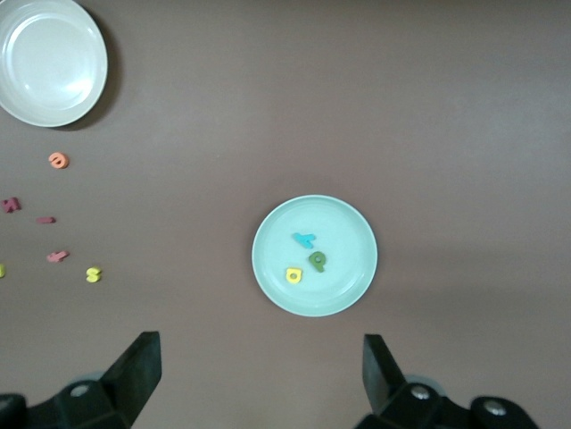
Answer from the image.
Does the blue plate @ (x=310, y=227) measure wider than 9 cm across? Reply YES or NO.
YES
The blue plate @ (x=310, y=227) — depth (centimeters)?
56.4 cm
